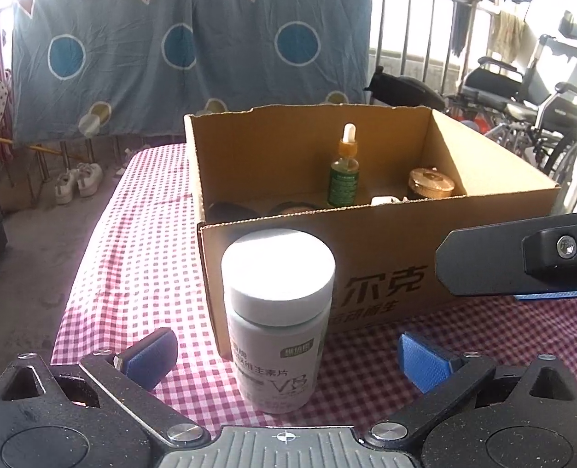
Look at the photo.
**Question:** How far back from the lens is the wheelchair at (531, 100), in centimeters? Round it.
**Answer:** About 126 centimeters

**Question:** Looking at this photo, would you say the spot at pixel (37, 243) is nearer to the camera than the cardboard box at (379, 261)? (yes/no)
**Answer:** No

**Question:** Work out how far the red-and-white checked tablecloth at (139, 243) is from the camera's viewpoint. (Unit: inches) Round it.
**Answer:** About 13 inches

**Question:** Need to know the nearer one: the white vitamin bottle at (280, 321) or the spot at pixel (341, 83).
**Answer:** The white vitamin bottle at (280, 321)

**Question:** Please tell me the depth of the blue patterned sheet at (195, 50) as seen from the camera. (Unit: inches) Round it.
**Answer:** About 50 inches

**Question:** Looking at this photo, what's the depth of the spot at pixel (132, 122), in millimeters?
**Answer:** About 1384 millimeters

